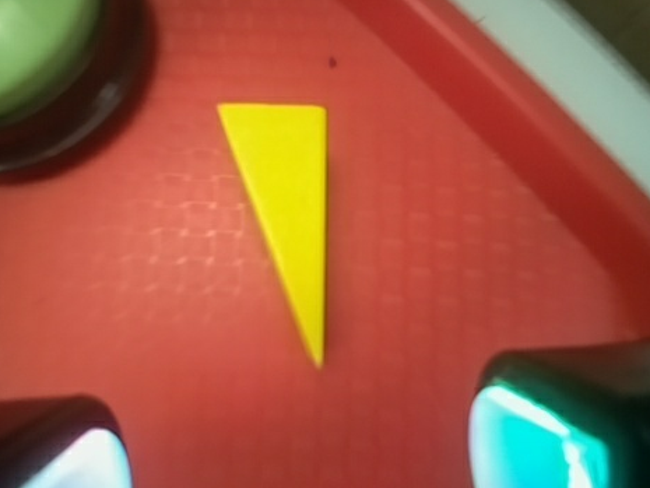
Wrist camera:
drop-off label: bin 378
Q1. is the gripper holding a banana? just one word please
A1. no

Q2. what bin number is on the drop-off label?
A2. the drop-off label says bin 378.

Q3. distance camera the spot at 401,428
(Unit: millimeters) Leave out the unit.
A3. 134

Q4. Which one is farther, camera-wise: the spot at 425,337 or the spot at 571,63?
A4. spot at 571,63

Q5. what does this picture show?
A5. it shows a yellow triangular piece on a red textured surface, with gripper fingertips at the bottom corners.

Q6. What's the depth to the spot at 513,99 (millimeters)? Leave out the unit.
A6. 141

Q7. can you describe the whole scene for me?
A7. a thin yellow triangular piece lies on a red textured tray, with its sharp tip pointing toward the bottom of the picture. a rounded green thing with a dark base is partly in view at the top left, and the tray's raised edge runs along the right. two dark gripper fingers with pale, shiny tips poke in from the bottom corners.

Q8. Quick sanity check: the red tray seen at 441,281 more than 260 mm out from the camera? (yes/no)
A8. No.

